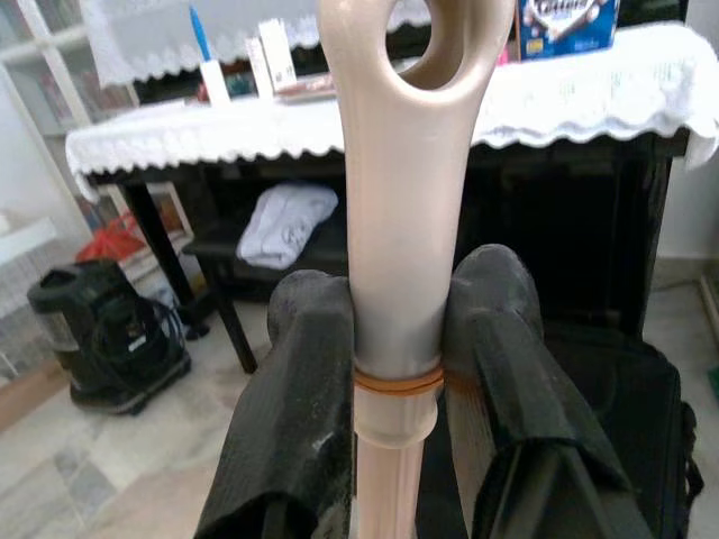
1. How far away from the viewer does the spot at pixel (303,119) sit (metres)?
approximately 0.882 m
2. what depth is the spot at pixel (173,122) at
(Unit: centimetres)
approximately 103.1 cm
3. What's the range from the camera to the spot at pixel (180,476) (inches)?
approximately 42.7 in
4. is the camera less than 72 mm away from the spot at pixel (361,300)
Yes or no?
no
